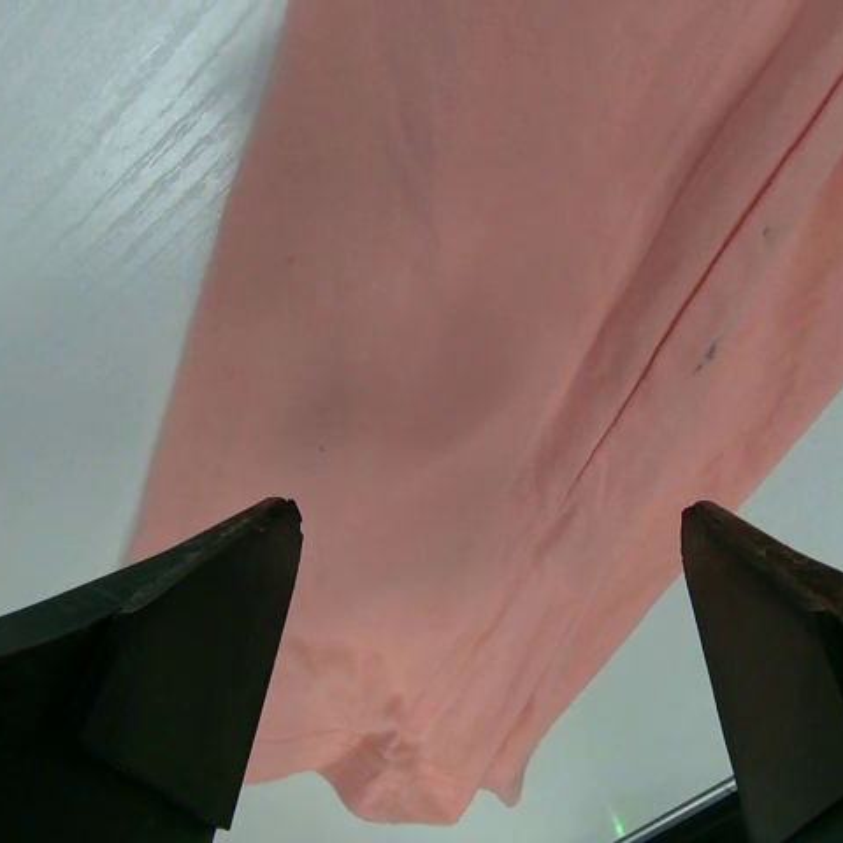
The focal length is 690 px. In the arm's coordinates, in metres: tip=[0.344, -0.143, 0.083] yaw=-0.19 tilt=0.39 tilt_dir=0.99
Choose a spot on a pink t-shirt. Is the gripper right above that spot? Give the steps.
Pink t-shirt: at (557, 259)
Going straight down, the gripper lands at: (462, 373)
Offset right in the picture: about 0.028 m
Offset up in the picture: about 0.034 m
Picture right, in the arm's axes = (cos(yaw), sin(yaw)) = (cos(-0.19), sin(-0.19)) = (0.982, -0.189)
Picture up, in the arm's axes = (-sin(yaw), cos(yaw)) = (0.189, 0.982)
Move = offset right * picture right + offset up * picture up = 0.028 * (0.982, -0.189) + 0.034 * (0.189, 0.982) = (0.034, 0.028) m
New position = tip + move = (0.344, -0.143) + (0.034, 0.028) = (0.378, -0.115) m
Distance to move = sqrt(0.034^2 + 0.028^2) = 0.044 m
Lined up (within 0.02 m)? 0.044 >= 0.02, so no
